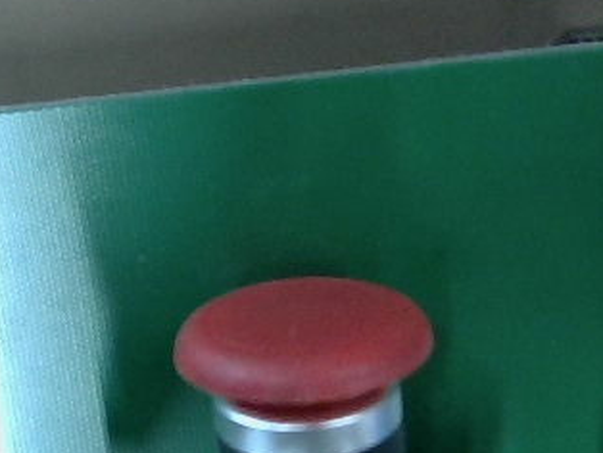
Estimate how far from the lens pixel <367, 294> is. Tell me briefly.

From the viewpoint of this photo, pixel <367, 294> is 15.0 cm away.

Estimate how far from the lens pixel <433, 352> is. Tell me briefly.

From the viewpoint of this photo, pixel <433, 352> is 16.0 cm away.

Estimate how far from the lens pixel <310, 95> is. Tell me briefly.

From the viewpoint of this photo, pixel <310, 95> is 15.0 cm away.

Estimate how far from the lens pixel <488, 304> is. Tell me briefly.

From the viewpoint of this photo, pixel <488, 304> is 15.8 cm away.

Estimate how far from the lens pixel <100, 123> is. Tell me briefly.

From the viewpoint of this photo, pixel <100, 123> is 15.1 cm away.

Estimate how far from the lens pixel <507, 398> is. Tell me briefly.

From the viewpoint of this photo, pixel <507, 398> is 16.1 cm away.

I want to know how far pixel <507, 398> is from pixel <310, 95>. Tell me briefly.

The straight-line distance between pixel <507, 398> and pixel <310, 95> is 6.4 cm.

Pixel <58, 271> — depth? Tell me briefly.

Pixel <58, 271> has a depth from the camera of 15.7 cm.

